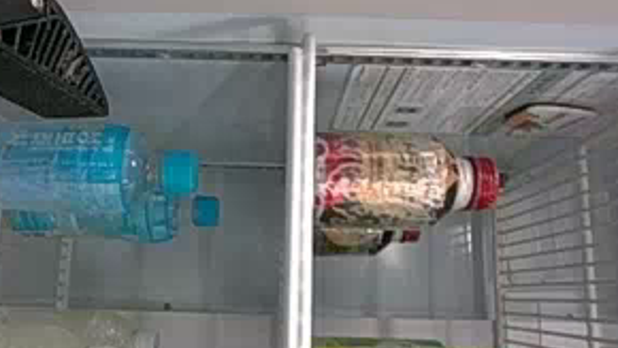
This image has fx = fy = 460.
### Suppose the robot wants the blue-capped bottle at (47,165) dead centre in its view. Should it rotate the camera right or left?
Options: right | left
left

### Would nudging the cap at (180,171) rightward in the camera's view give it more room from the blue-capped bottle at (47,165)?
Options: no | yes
yes

